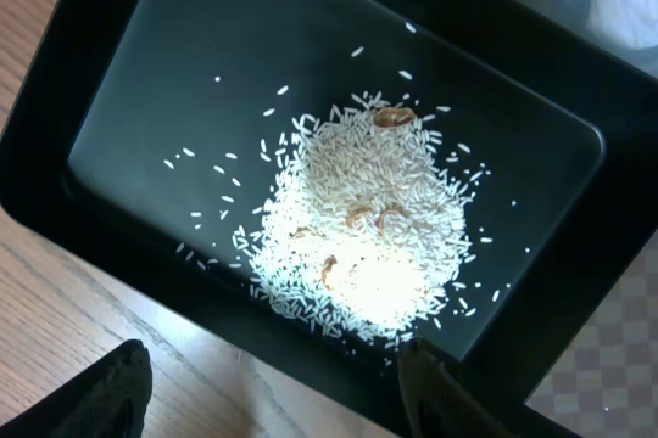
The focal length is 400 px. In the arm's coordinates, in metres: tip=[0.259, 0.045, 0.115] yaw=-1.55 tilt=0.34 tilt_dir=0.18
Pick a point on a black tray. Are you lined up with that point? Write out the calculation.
Black tray: pixel (104, 196)
Where the gripper would land: (282, 253)
Gap right in the picture ≈ -0.100 m
Gap up in the picture ≈ 0.030 m
Picture right, in the arm's axes = (cos(yaw), sin(yaw)) = (cos(-1.55), sin(-1.55)) = (0.021, -1.000)
Picture up, in the arm's axes = (-sin(yaw), cos(yaw)) = (1.000, 0.021)
Move = gap right × picture right + gap up × picture up = -0.100 × (0.021, -1.000) + 0.030 × (1.000, 0.021) = (0.028, 0.101) m
Goal = tip + move = (0.259, 0.045) + (0.028, 0.101) = (0.287, 0.146) m
Length of the move = √(0.028² + 0.101²) = 0.105 m
Lined up (within 0.02 m)? 0.105 ≥ 0.02, so no
